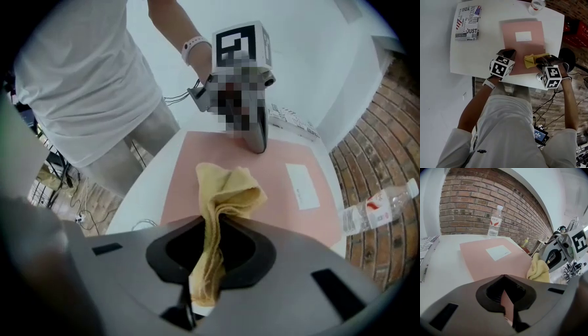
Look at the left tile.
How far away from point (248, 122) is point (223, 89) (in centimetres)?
5.8

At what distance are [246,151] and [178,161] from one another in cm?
12.5

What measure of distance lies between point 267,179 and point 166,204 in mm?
156

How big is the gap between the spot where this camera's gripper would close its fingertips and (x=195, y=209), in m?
0.019

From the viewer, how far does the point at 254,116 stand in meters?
0.129

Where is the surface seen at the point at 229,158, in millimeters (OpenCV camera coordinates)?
(31, -14, 169)

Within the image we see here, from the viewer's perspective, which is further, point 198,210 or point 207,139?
point 207,139

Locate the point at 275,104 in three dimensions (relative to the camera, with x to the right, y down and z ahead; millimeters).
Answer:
(325, -317, 410)

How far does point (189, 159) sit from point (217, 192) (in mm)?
78

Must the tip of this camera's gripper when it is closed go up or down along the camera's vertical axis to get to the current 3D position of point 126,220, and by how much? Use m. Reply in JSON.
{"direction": "down", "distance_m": 0.058}

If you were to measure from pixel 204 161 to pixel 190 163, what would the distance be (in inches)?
0.95

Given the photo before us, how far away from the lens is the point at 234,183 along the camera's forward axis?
0.120 metres

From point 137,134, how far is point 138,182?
8.02 inches

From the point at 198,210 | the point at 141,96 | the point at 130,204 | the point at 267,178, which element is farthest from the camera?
the point at 141,96

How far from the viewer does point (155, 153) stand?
39.0 cm

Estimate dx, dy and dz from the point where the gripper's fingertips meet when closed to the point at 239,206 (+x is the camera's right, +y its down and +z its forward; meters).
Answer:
(0.037, -0.009, -0.003)

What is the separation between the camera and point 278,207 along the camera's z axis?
12.0 centimetres

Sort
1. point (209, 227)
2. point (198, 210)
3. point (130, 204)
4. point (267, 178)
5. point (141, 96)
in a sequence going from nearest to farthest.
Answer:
point (209, 227), point (198, 210), point (267, 178), point (130, 204), point (141, 96)

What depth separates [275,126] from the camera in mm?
346

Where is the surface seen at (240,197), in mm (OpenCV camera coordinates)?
(32, 35, 106)

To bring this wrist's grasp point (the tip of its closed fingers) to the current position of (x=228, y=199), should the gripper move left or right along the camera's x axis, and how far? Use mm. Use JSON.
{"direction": "right", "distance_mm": 25}

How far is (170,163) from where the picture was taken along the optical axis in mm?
229

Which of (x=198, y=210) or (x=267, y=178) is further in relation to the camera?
(x=267, y=178)

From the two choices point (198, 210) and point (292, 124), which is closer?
point (198, 210)

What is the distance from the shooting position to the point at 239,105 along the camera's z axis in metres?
0.121

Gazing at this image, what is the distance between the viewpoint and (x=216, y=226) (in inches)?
3.85

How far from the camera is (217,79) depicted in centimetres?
10.6
